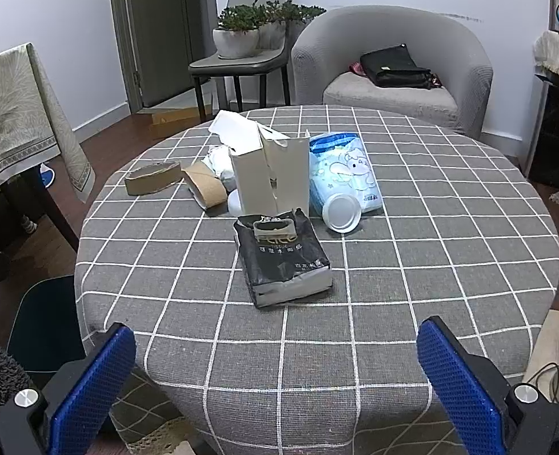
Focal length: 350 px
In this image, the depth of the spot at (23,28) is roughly 1.37 m.
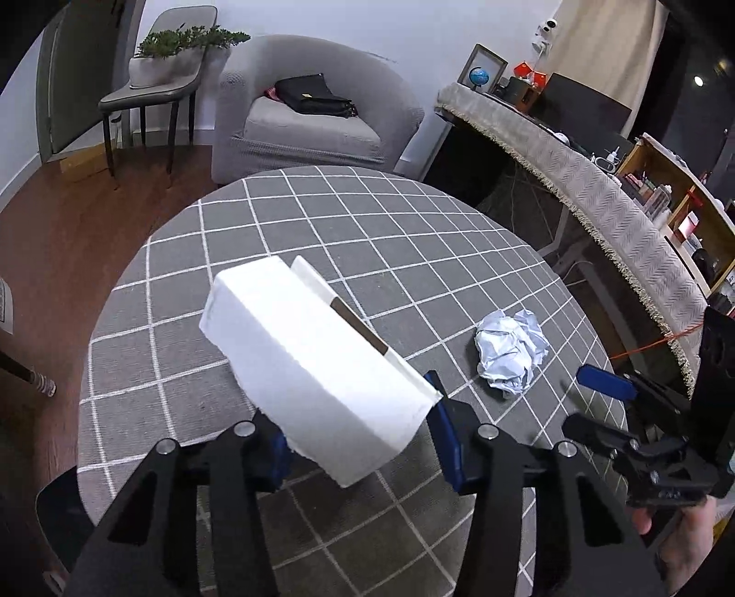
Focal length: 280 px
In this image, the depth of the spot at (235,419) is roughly 0.11 m.
